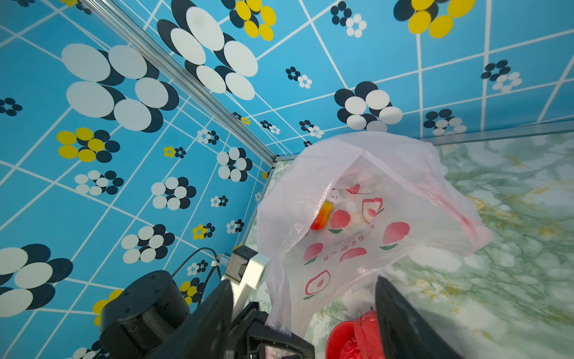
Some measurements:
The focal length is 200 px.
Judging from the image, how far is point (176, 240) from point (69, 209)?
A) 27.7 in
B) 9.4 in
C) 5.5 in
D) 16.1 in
B
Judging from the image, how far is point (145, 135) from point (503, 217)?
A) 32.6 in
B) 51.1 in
A
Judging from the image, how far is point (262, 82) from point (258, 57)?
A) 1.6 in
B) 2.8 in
B
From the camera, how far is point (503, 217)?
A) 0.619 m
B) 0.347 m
B
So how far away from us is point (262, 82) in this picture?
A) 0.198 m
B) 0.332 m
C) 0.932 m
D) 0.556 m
D
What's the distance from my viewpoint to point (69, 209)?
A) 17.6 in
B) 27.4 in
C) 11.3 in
A
